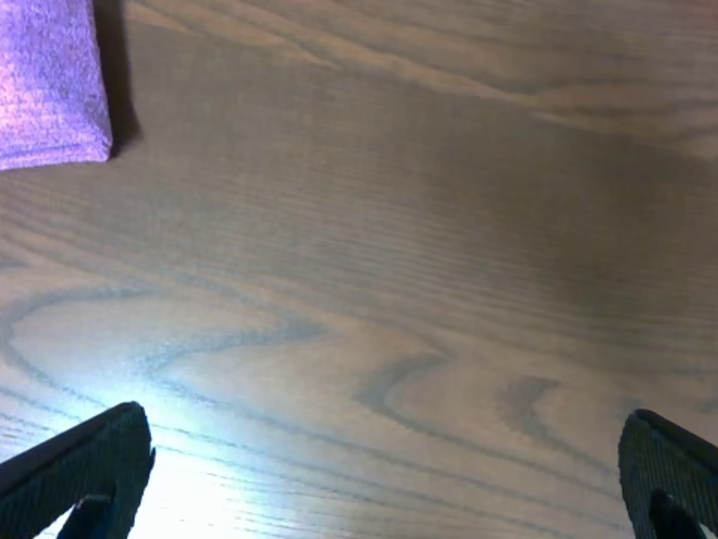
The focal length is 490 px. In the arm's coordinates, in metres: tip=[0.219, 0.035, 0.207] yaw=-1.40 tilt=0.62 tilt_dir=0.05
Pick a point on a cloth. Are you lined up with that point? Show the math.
Cloth: pixel (6, 110)
Spot straight below the gripper: (352, 387)
Error right in the image ≈ -0.201 m
Error up in the image ≈ 0.155 m
Image right, in the arm's axes = (cos(yaw), sin(yaw)) = (cos(-1.40), sin(-1.40)) = (0.170, -0.985)
Image up, in the arm's axes = (-sin(yaw), cos(yaw)) = (0.985, 0.170)
Move = error right × image right + error up × image up = -0.201 × (0.170, -0.985) + 0.155 × (0.985, 0.170) = (0.119, 0.224) m
Goal = tip + move = (0.219, 0.035) + (0.119, 0.224) = (0.338, 0.259) m
Distance to move = √(0.119² + 0.224²) = 0.254 m
Lined up (within 0.02 m)? 0.254 ≥ 0.02, so no
